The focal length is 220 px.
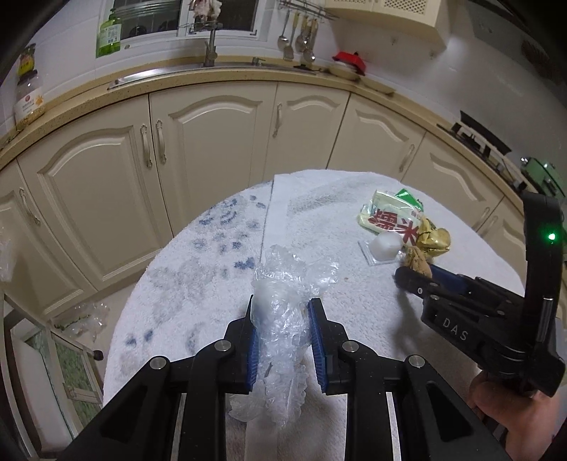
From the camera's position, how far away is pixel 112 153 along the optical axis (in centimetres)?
41.8

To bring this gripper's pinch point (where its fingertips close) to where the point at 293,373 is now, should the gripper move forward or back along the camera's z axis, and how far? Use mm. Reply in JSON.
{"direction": "back", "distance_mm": 23}

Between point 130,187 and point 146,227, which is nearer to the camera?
point 130,187

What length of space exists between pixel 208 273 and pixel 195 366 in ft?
0.43

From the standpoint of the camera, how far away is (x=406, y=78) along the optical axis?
0.95 meters

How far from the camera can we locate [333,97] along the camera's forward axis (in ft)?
2.55

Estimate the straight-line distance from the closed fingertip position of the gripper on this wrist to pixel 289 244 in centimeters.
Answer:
10.0

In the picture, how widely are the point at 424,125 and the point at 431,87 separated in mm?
611

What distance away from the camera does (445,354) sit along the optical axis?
165mm

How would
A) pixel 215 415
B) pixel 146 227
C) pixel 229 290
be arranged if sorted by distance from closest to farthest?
pixel 215 415
pixel 229 290
pixel 146 227

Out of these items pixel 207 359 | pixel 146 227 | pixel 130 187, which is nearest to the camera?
pixel 207 359

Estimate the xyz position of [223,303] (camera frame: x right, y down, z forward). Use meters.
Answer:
(-0.050, 0.042, 0.175)

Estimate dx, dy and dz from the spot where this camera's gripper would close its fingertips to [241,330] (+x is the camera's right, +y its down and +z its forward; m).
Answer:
(-0.019, -0.001, -0.037)

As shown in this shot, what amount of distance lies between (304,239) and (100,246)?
2.309 feet

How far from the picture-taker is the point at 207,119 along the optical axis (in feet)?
1.79

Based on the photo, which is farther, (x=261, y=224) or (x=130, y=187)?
(x=130, y=187)

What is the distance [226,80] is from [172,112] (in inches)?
6.82

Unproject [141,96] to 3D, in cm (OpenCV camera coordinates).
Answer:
(-34.4, -36.7, 36.8)

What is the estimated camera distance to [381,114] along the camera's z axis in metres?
0.78

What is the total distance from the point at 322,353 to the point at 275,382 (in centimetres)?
4.3

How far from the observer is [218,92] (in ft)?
1.64

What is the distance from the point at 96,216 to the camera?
1.612 ft

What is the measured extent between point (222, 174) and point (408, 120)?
748 millimetres

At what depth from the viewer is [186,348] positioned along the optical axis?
0.15 m

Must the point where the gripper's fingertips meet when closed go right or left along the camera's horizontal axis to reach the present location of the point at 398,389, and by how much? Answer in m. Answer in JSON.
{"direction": "right", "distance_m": 0.042}

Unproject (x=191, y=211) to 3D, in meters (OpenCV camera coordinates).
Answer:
(-0.337, -0.141, 0.752)

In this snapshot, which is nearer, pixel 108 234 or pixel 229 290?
pixel 229 290
